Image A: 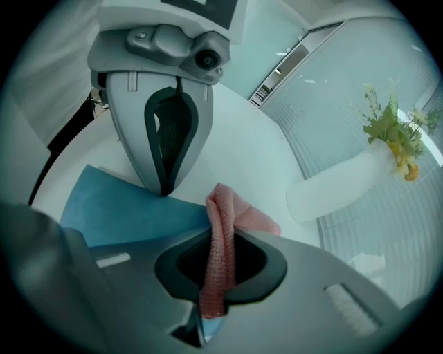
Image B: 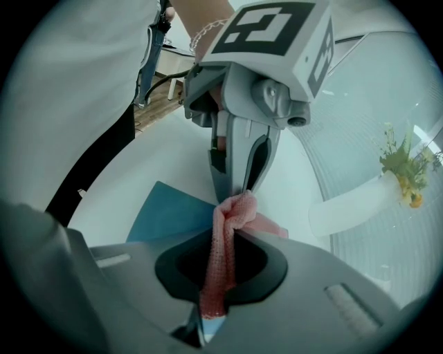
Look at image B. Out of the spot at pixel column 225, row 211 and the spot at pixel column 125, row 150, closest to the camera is the spot at pixel column 225, row 211.
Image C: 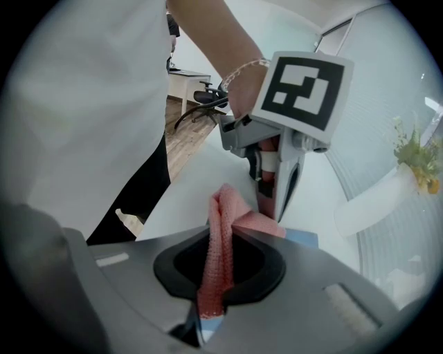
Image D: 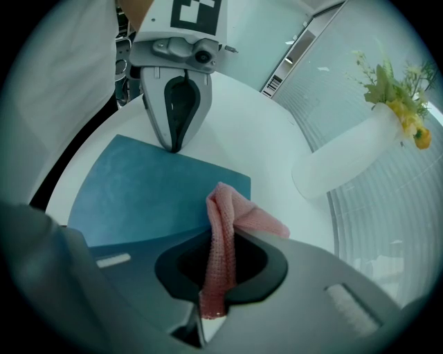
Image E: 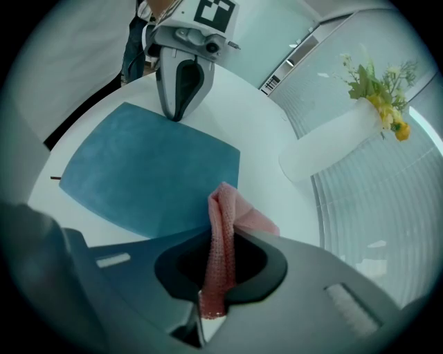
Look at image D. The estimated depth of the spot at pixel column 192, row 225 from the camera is 3.9 in.
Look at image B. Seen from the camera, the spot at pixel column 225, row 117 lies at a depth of 3.3 in.
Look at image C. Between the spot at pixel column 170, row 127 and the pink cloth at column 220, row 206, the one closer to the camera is the pink cloth at column 220, row 206.
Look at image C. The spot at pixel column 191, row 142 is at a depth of 64.6 in.
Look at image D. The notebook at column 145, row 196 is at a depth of 3.7 in.
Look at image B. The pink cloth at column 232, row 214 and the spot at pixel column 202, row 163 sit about 3.7 in from each other.
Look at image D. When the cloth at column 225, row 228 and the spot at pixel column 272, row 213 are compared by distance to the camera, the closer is the cloth at column 225, row 228.
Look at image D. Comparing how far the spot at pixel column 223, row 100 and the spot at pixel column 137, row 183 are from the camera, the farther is the spot at pixel column 223, row 100.
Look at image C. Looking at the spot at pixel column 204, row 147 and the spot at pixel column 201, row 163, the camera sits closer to the spot at pixel column 201, row 163.
